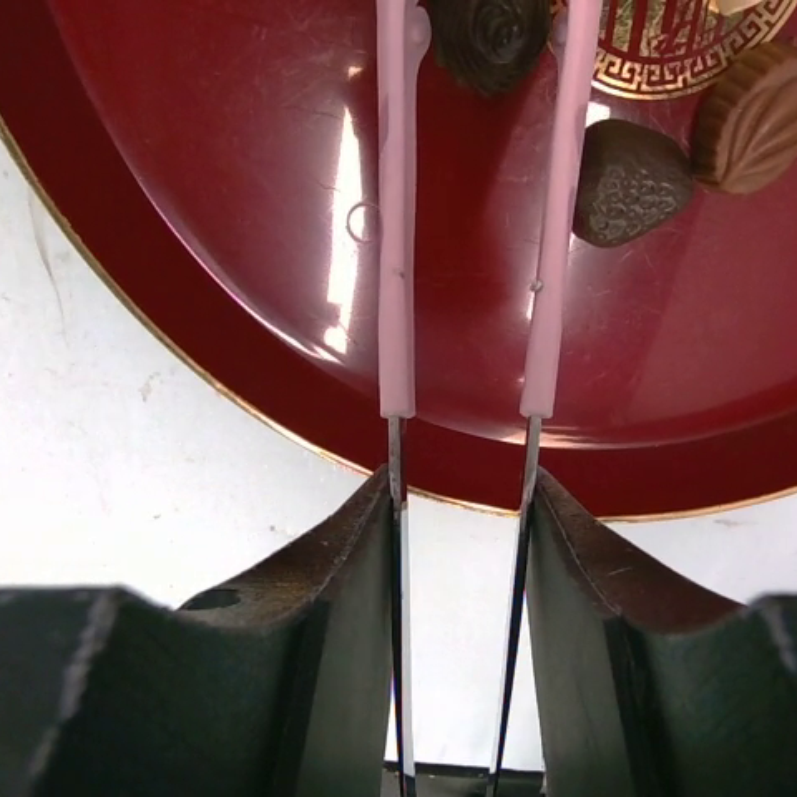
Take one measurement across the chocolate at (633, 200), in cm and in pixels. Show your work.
Actual size ~ 2.8 cm
Endpoints: (627, 242), (644, 127)
Apparent size = sqrt((644 - 627)**2 + (242 - 127)**2) = 116 px
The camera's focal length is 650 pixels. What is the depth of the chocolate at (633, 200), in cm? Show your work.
Distance = focal length * actual size / apparent size = 650 * 2.8 / 116 = 15.7 cm
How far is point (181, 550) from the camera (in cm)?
23.1
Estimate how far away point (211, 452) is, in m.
0.211
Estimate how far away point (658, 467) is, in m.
0.205
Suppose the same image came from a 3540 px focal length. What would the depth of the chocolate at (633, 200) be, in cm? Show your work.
Distance = focal length * actual size / apparent size = 3540 * 2.8 / 116 = 85.4 cm
